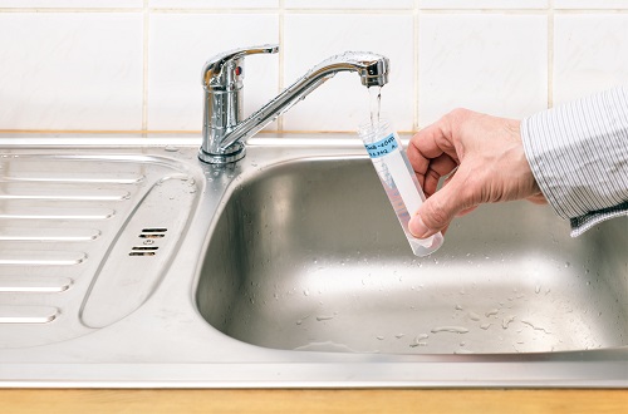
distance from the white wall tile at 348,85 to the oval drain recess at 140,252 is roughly 0.4 metres
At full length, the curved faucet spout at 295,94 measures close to 0.2 metres.
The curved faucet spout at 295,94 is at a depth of 1.3 metres.
